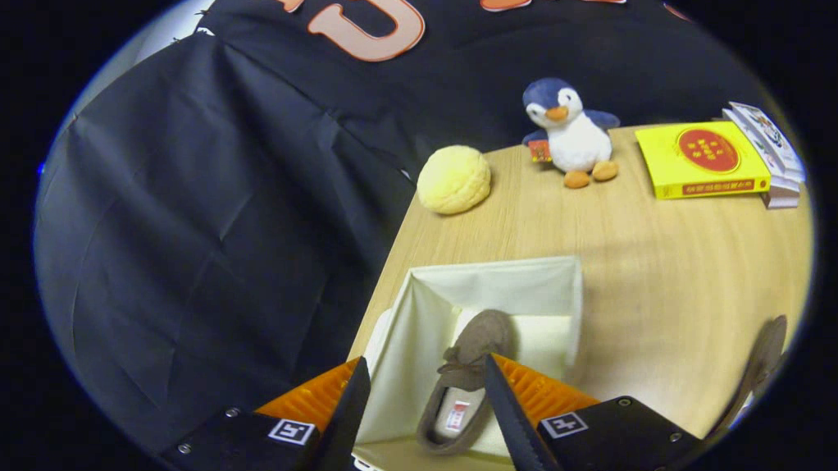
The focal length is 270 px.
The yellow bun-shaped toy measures 0.14 meters across.
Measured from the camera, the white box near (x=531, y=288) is 0.26 meters away.
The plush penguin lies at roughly 0.35 meters from the camera.
